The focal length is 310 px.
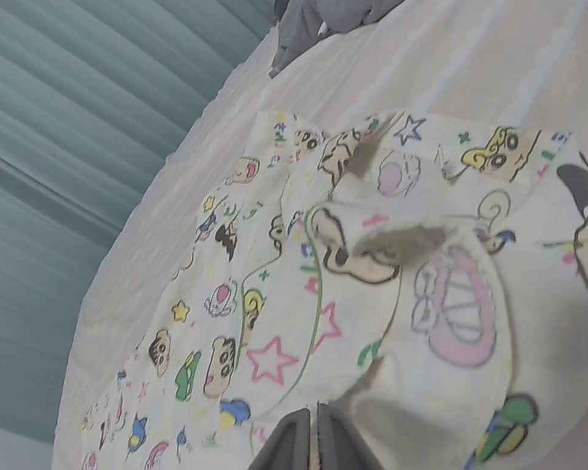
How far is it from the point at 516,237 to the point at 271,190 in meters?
0.217

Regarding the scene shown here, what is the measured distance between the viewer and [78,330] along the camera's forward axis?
0.962 metres

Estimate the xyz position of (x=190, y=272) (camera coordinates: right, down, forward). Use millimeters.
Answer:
(-111, 40, 324)

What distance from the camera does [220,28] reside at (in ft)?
4.401

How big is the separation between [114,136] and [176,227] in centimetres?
105.6

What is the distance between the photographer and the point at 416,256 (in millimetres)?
115

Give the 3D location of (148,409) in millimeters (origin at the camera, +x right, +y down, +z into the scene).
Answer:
(-157, 185, 289)

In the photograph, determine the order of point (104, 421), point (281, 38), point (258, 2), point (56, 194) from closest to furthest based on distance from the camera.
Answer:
point (104, 421) < point (281, 38) < point (56, 194) < point (258, 2)

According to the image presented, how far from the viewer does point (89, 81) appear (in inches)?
45.95

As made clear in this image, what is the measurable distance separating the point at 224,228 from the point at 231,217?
13 mm

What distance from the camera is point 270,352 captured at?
0.150 m

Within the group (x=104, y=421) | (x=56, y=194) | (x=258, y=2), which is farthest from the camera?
(x=258, y=2)

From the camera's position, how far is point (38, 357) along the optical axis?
143.4 cm

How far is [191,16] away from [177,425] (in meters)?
1.615

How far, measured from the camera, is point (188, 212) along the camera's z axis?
21.02 inches

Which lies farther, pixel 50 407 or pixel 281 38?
pixel 50 407

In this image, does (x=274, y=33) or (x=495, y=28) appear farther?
(x=274, y=33)

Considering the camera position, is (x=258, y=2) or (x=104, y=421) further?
(x=258, y=2)

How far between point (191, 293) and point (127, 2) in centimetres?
149.6

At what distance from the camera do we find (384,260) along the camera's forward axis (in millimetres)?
125

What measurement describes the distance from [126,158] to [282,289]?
1.468 metres

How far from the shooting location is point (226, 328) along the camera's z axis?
254 millimetres

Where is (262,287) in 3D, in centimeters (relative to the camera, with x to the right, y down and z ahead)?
(-2.2, 3.6, 21.5)
